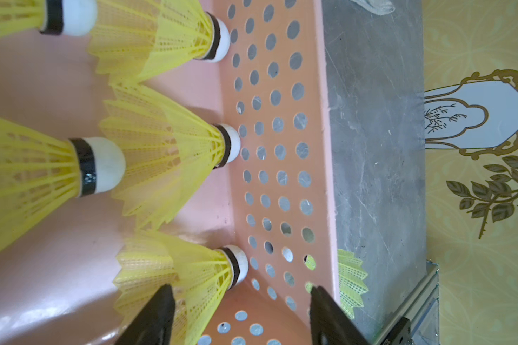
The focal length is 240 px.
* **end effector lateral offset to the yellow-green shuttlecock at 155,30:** 1.5 in to the left.
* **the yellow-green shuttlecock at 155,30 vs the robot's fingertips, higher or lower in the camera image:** Higher.
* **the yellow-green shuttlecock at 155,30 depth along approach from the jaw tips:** 2.4 in.
